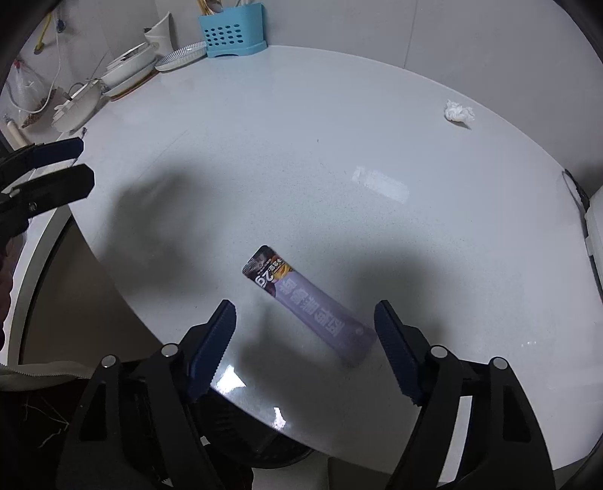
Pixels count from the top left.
Input: What distance is there between the purple snack wrapper at pixel x=313, y=307 and the point at x=301, y=272, in m?
Output: Around 0.028 metres
Input: In three-dimensional space, how far apart are the point at x=133, y=153 and the point at x=230, y=163, in m?
Output: Around 0.187 metres
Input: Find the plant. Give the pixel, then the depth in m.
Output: Not in this picture
Input: Estimate the distance between the camera and the point at x=346, y=238. In m, please.
Output: Around 0.177 metres
